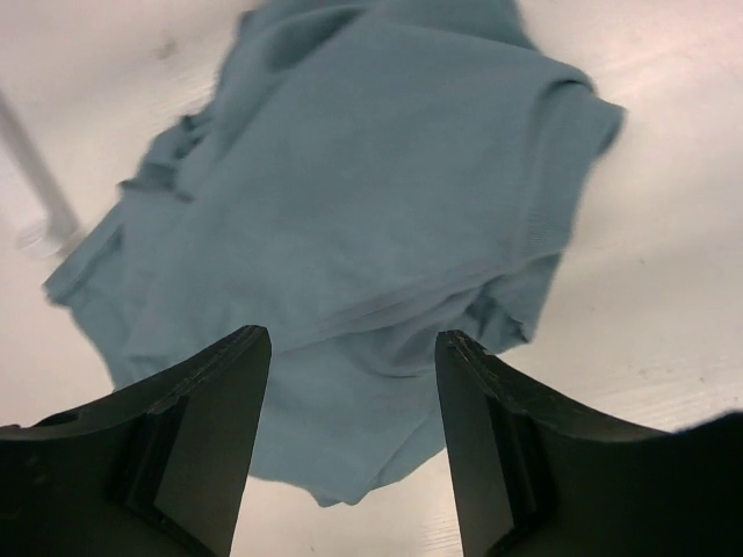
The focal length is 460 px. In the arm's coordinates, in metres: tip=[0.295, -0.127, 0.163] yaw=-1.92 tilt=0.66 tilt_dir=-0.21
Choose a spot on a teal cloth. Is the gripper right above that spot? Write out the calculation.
Teal cloth: pixel (367, 196)
Spot straight below the gripper: (372, 289)
Error right in the image ≈ -0.003 m
Error up in the image ≈ 0.043 m
Image right, in the arm's axes = (cos(yaw), sin(yaw)) = (cos(-1.92), sin(-1.92)) = (-0.342, -0.940)
Image up, in the arm's axes = (-sin(yaw), cos(yaw)) = (0.940, -0.342)
Move = error right × image right + error up × image up = -0.003 × (-0.342, -0.940) + 0.043 × (0.940, -0.342) = (0.041, -0.012) m
Goal = tip + move = (0.295, -0.127) + (0.041, -0.012) = (0.336, -0.139) m
Distance to move = √(0.041² + (-0.012)²) = 0.043 m
Lined up (within 0.02 m)? 0.043 ≥ 0.02, so no
